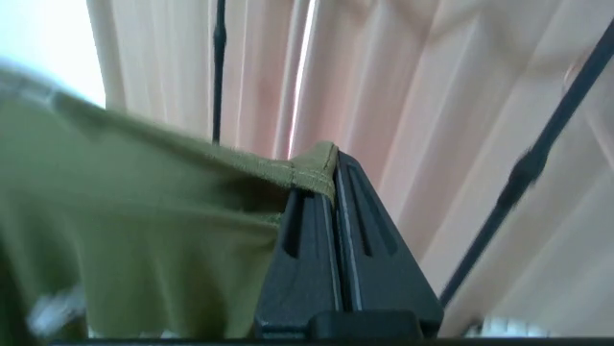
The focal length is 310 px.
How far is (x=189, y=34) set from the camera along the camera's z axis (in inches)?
43.81

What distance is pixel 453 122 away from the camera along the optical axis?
64.9cm

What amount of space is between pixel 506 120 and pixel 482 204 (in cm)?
19.3

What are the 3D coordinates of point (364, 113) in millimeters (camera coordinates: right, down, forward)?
(143, -149, 777)

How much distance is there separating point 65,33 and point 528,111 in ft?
6.16

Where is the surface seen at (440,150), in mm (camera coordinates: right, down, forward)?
(294, -52, 685)

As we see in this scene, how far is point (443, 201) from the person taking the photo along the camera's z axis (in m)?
0.76

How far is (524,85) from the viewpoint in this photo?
57.2cm

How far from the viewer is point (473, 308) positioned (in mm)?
804

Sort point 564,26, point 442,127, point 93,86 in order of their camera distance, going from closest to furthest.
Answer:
point 564,26, point 442,127, point 93,86

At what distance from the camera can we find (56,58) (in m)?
1.52

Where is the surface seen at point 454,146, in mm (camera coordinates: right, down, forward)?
(321, -60, 678)

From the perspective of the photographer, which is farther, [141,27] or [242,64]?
[141,27]

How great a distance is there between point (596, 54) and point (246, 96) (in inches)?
33.54

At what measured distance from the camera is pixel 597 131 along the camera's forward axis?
522 millimetres

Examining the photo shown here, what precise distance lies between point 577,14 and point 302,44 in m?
0.54

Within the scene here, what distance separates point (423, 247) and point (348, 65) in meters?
0.52

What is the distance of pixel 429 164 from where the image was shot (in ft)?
2.32

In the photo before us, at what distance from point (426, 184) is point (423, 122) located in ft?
0.48

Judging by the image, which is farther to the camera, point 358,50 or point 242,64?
point 242,64

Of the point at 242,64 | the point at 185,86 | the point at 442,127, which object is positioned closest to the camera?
the point at 442,127

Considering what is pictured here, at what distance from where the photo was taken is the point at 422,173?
72.3 centimetres

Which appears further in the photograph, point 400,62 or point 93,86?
point 93,86
